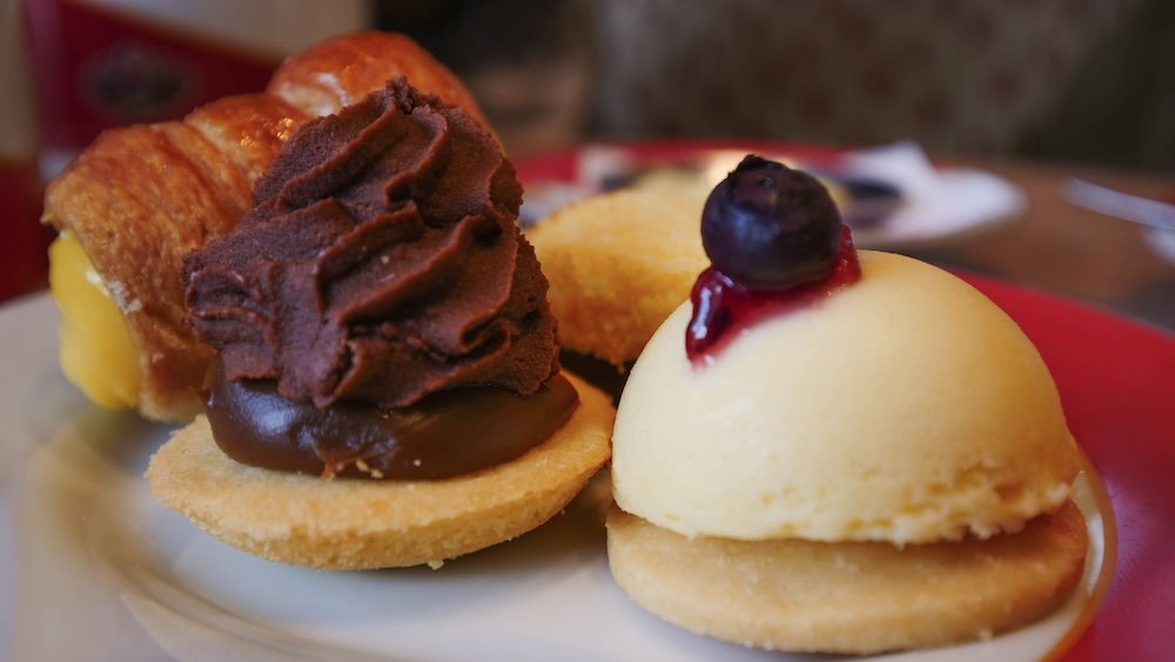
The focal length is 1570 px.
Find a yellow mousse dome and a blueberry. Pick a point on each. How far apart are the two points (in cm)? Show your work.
Yellow mousse dome: pixel (848, 420), depth ≈ 14.0 cm
Blueberry: pixel (771, 226), depth ≈ 14.1 cm
Difference in the image plane ≈ 1.9 cm
Depth difference = 14.1 - 14.0 = 0.1 cm
Distance = sqrt(difference in the image plane^2 + depth difference^2) = sqrt(1.9^2 + 0.1^2) = 1.9 cm
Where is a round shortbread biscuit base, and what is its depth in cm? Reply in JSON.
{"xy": [847, 583], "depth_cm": 14.1}
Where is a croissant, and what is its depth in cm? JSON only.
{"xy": [186, 212], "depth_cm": 17.8}
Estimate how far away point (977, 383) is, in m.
0.141
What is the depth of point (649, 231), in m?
0.189
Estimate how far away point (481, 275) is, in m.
0.157
